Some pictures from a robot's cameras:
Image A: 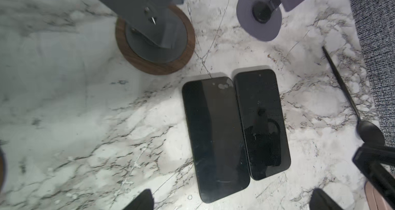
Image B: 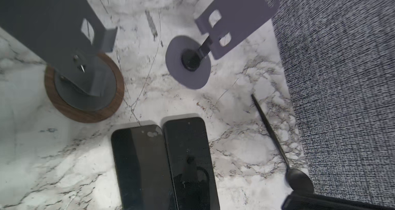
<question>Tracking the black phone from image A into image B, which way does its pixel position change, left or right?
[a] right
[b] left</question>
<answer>b</answer>
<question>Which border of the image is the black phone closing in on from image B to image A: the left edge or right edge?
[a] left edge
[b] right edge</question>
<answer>b</answer>
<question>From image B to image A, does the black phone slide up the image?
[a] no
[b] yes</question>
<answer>b</answer>
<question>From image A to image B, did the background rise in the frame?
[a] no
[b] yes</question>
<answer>a</answer>
